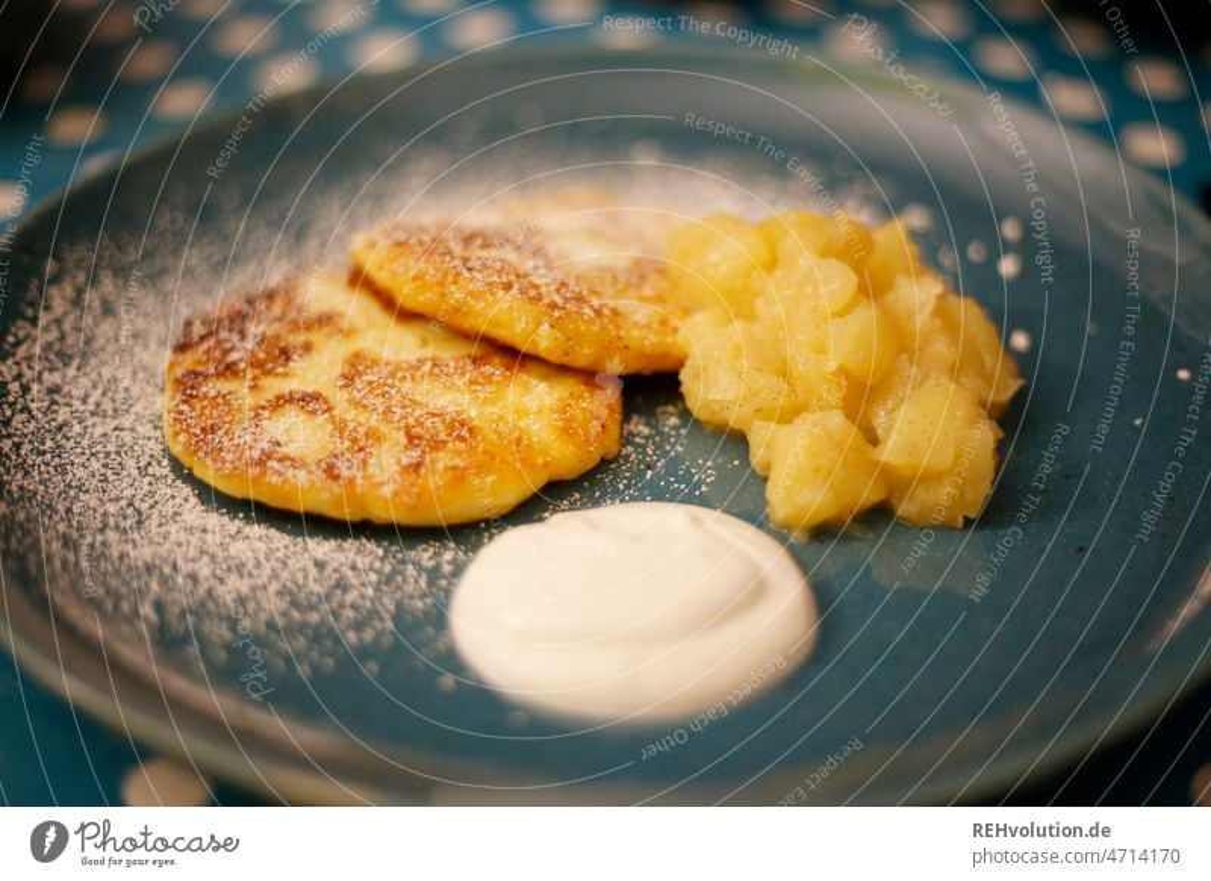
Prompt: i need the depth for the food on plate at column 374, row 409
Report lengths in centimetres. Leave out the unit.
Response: 37.0

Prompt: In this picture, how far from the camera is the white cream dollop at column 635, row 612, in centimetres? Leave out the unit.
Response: 33.0

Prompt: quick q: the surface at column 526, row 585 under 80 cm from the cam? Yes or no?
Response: yes

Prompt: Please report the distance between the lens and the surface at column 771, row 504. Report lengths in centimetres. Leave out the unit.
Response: 35.8

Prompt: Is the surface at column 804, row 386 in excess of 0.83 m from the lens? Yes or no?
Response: no

